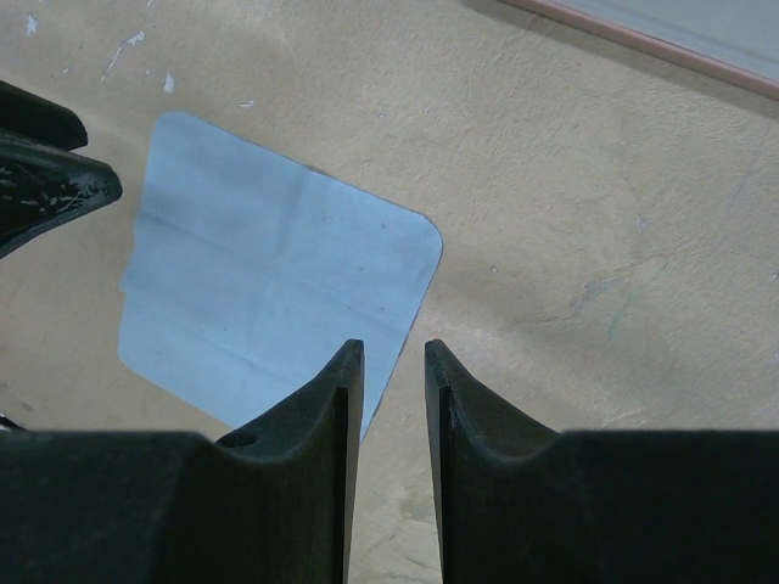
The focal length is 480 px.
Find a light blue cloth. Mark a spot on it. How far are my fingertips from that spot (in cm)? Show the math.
Where the fingertips would meet: pixel (393, 349), depth ≈ 15.0 cm
Light blue cloth: pixel (265, 262), depth ≈ 20.9 cm
Forward = object depth - fingertip depth = 20.9 - 15.0 = 5.9 cm
Right of the fingertips ≈ -5.6 cm
Down from the fingertips ≈ -3.2 cm
Straight-line distance = √(forward² + right² + down²) = √(5.9² + (-5.6)² + (-3.2)²) = 8.7 cm
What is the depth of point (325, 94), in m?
0.181
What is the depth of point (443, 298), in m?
0.192
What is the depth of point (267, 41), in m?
0.180
